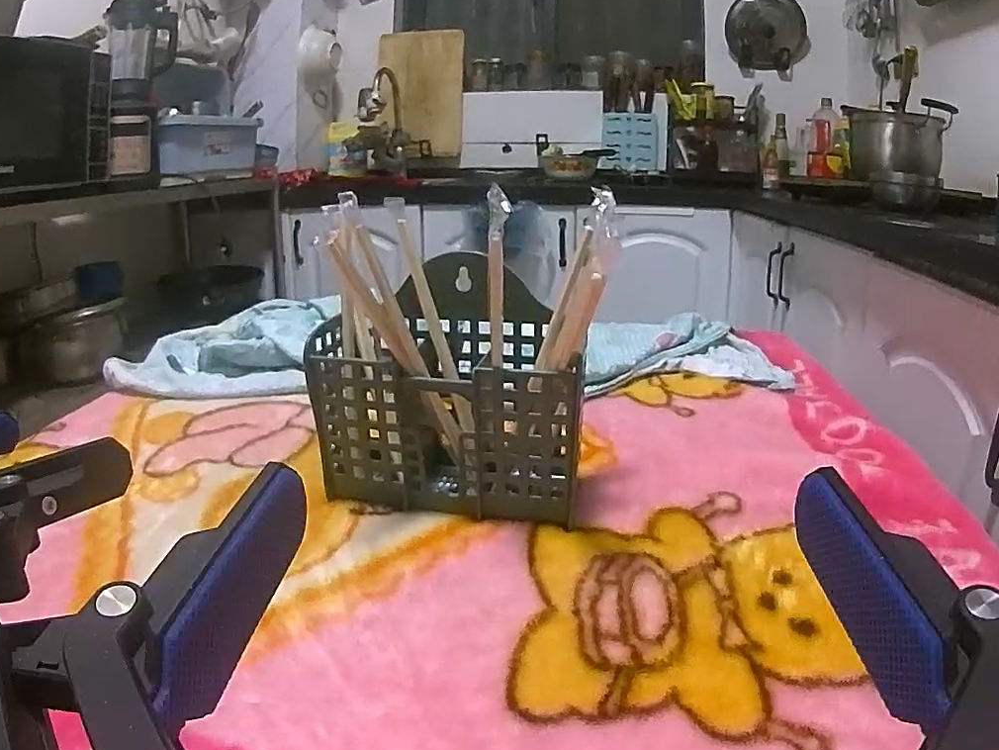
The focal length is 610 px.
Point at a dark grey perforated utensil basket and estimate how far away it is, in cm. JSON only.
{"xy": [383, 457], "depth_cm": 37.4}
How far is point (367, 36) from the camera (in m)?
2.026
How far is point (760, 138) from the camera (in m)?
1.939
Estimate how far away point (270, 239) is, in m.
1.606
